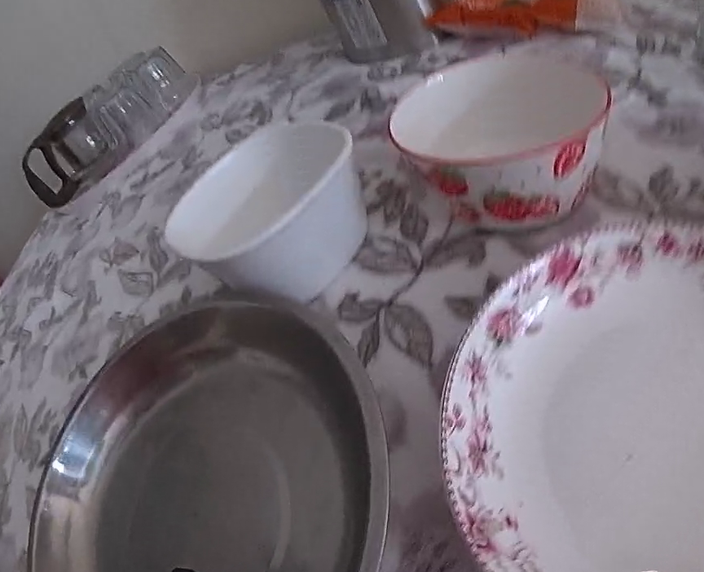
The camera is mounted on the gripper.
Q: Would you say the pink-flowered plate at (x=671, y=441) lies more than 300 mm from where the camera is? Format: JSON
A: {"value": false}
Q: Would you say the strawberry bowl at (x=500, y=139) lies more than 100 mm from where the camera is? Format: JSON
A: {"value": true}
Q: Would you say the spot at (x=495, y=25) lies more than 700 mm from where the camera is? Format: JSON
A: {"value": false}
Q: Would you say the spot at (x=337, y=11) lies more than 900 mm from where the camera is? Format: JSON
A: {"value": false}
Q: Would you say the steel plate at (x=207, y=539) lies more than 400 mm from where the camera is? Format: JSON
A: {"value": false}
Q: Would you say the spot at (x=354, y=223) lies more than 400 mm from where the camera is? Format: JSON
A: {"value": false}
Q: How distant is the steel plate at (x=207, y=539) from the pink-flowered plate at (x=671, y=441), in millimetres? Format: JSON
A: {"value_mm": 214}
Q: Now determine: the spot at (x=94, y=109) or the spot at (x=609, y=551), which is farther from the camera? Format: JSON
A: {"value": "spot at (x=94, y=109)"}
